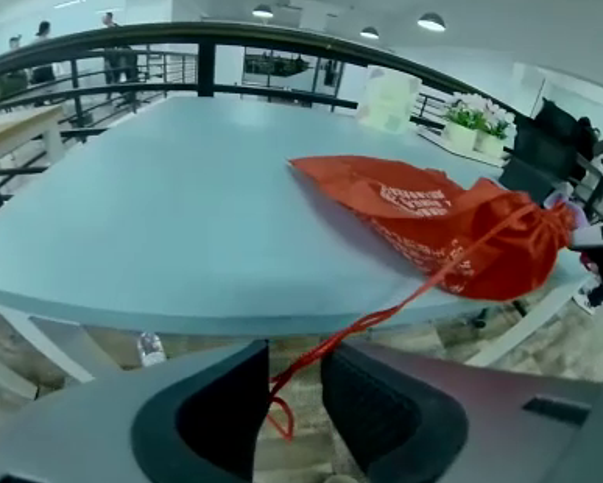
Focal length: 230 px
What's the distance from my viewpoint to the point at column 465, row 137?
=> 64.7 centimeters
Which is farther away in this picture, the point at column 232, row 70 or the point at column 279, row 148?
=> the point at column 232, row 70
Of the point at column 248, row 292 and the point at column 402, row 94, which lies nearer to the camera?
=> the point at column 248, row 292
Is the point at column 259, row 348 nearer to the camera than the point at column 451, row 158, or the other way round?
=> the point at column 259, row 348
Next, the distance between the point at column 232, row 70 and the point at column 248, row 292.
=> 685.9 centimeters
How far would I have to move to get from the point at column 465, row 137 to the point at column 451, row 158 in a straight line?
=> 15.8 centimeters
